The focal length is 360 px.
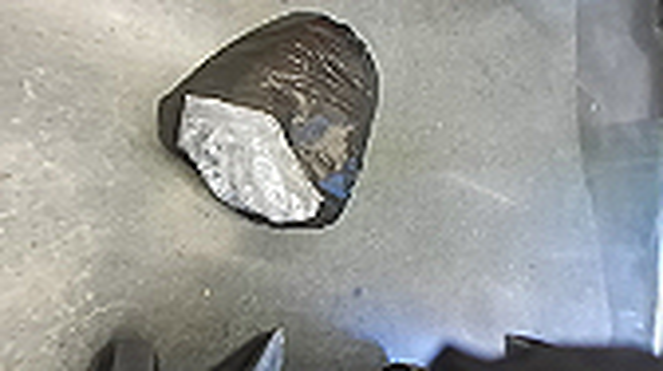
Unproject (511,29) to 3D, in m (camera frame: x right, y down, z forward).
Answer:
(0.615, -0.534, 1.227)

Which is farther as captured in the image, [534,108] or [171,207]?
[534,108]

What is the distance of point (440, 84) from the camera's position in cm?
100.7

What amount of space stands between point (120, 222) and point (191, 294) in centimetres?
16.4

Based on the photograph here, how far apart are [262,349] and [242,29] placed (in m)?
0.68

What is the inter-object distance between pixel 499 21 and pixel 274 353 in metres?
1.35

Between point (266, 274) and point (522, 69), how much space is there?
115.1 cm

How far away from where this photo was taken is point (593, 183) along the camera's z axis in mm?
1612

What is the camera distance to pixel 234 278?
25.73 inches

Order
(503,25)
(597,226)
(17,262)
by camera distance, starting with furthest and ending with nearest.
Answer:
(597,226), (503,25), (17,262)

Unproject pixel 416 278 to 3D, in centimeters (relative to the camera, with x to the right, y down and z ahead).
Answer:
(22.2, 24.4, 93.8)

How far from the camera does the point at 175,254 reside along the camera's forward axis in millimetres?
599

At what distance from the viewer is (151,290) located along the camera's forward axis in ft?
1.90

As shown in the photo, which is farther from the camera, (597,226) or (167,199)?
(597,226)

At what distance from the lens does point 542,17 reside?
1360 millimetres

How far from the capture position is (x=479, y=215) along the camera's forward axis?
110.8 cm

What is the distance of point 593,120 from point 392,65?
1253 mm

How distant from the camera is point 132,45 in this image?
57.7cm

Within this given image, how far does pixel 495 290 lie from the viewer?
114.9cm

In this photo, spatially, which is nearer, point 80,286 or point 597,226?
point 80,286

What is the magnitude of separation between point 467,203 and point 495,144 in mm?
242

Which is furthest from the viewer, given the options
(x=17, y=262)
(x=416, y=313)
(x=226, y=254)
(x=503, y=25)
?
(x=503, y=25)

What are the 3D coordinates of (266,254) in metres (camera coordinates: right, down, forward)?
(-0.125, 0.133, 0.688)
